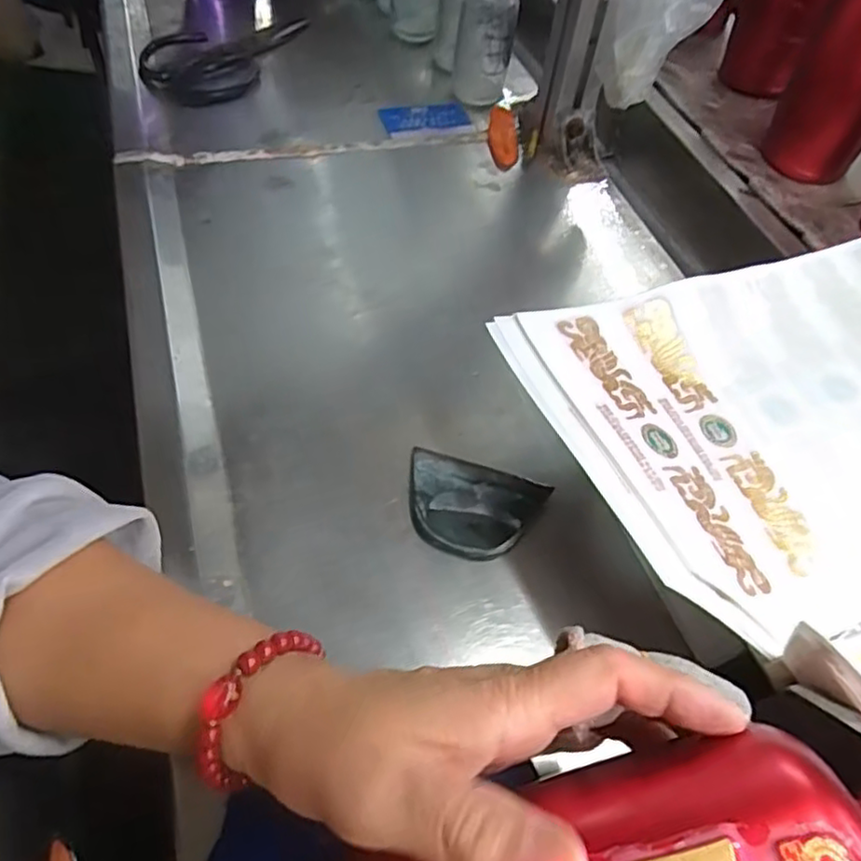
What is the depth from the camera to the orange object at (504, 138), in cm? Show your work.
Edge pixels: (503, 106), (502, 171)
Real size across the view ≈ 6.2 cm
Size in the image = √((503 − 502)² + (171 − 106)²) = 65 px
Focal length ≈ 670 px
Distance from the camera = focal length × real size / size in the image = 670 × 6.2 / 65 = 63.9 cm
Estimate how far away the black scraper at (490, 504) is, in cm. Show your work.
Edge pixels: (410, 457), (549, 498)
Real size across the view ≈ 8.3 cm
Size in the image = √((549 − 410)² + (498 − 457)²) = 145 px
Distance from the camera = focal length × real size / size in the image = 670 × 8.3 / 145 = 38.4 cm
